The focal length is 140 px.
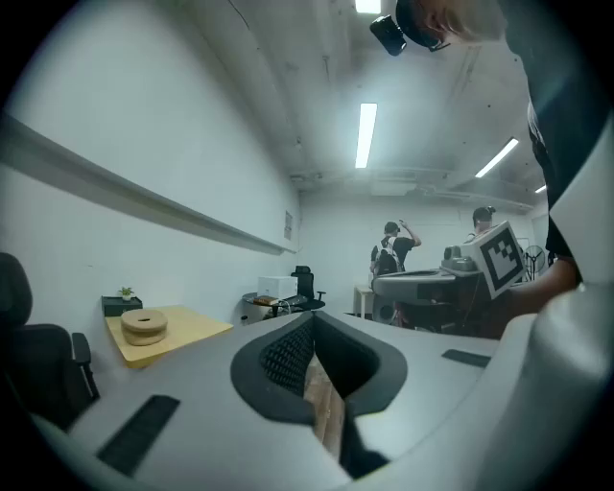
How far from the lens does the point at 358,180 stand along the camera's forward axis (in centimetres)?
318.8

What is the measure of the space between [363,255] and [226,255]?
284.5cm

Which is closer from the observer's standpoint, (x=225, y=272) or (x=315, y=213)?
(x=225, y=272)

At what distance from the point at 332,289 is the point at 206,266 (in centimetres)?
274.8

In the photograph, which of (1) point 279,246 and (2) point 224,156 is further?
(1) point 279,246

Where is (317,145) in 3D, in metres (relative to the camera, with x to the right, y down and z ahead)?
(0.138, -1.699, 2.213)

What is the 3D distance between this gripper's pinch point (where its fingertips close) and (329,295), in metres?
3.454

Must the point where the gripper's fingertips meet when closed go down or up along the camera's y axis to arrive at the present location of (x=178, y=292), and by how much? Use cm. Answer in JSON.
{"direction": "down", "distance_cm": 34.8}

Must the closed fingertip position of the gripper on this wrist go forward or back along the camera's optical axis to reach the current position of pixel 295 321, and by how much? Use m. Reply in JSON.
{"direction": "back", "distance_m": 0.018}

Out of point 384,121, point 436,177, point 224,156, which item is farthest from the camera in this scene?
point 436,177

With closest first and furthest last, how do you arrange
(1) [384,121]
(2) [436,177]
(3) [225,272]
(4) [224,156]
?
(4) [224,156]
(3) [225,272]
(1) [384,121]
(2) [436,177]

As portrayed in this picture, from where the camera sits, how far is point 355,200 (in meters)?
3.514

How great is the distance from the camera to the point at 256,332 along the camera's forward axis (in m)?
0.076

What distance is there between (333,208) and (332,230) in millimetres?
580

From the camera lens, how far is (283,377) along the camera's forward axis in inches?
2.67

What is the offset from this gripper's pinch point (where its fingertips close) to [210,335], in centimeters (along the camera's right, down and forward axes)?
(-50.7, 41.2, 47.0)

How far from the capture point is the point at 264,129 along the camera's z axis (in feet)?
6.095

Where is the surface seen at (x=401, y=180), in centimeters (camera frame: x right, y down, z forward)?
(205.1, -140.1, 275.2)

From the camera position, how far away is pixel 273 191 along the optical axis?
2.331 m

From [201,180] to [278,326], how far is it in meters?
1.374

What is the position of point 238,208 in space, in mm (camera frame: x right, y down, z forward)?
(-776, -387, 1478)

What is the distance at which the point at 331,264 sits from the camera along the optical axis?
342.6 centimetres

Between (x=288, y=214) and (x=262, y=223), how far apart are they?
1077mm

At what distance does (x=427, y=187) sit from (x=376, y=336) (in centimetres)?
404.3

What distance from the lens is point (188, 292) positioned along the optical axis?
1000 millimetres

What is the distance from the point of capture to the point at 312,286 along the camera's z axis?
3.028 metres

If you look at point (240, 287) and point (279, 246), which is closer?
point (240, 287)
